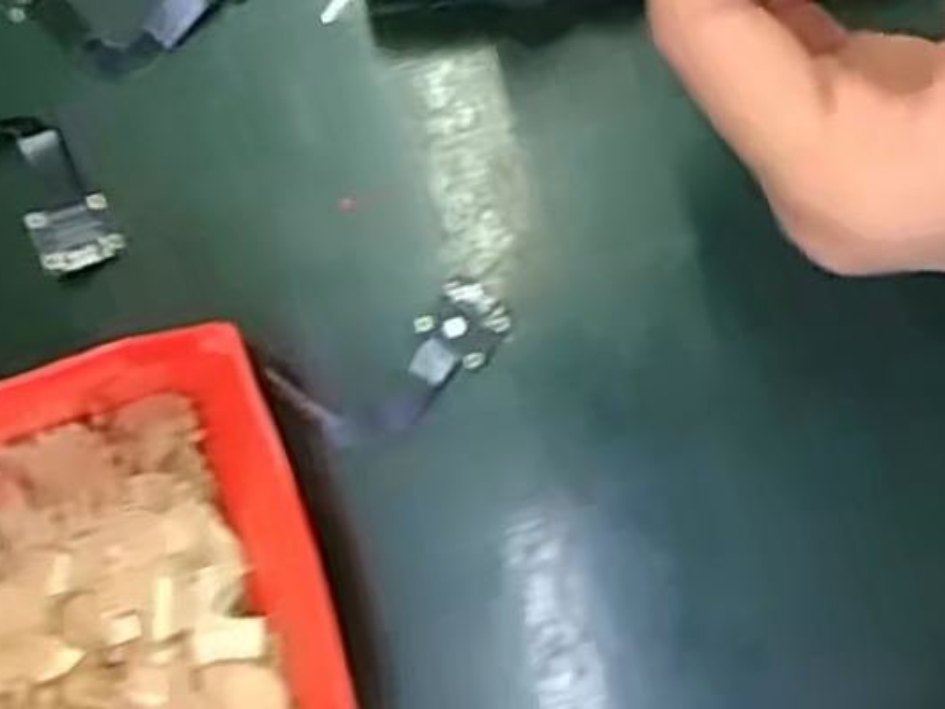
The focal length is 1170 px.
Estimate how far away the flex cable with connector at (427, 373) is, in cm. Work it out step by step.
Endpoints: (278, 404), (510, 316)
True size ≈ 6.6 cm
Size in the image = sqrt((510 - 278)^2 + (404 - 316)^2) = 248 px
Distance from the camera = focal length * true size / size in the image = 1170 * 6.6 / 248 = 31.1 cm
